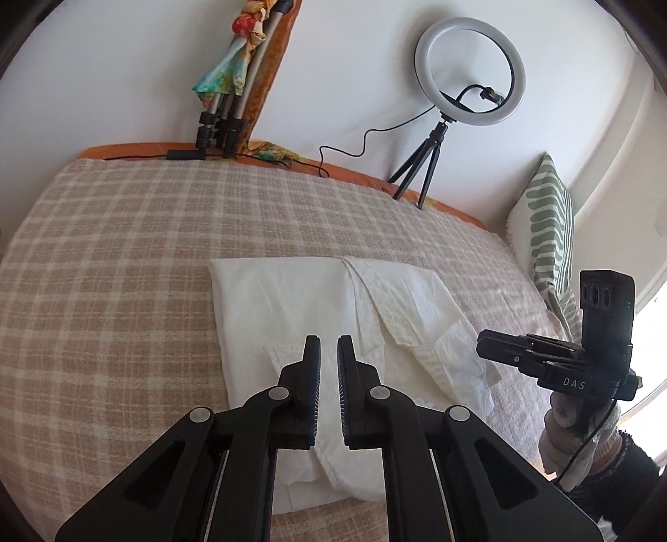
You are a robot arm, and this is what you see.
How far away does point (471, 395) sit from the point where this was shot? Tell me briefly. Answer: 7.0 inches or so.
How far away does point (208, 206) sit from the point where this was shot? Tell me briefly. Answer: 11.1 inches or so.
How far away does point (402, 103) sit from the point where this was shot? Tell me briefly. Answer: 17.1 inches or so.
